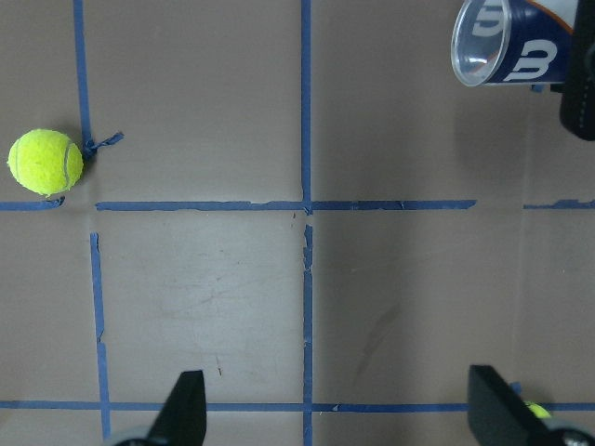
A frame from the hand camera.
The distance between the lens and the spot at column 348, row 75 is 0.457 meters.
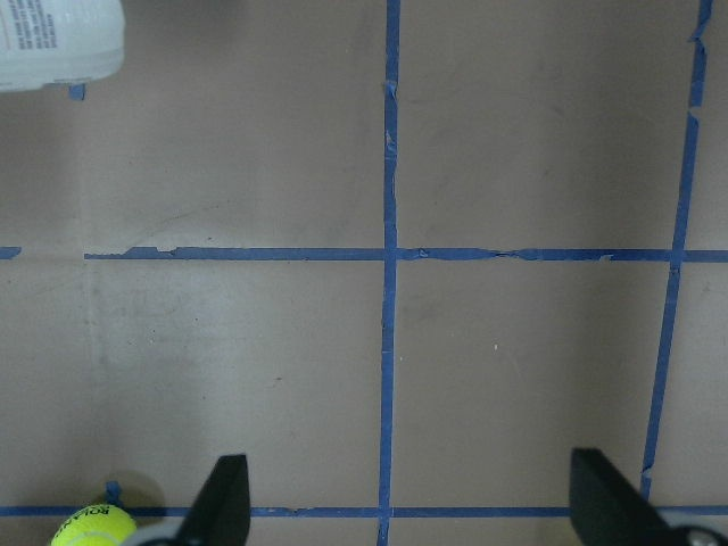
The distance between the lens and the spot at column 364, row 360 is 0.450 meters.
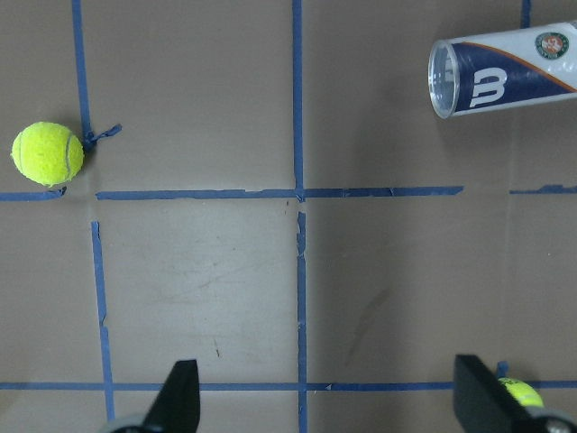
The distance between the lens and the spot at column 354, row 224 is 0.482 meters.
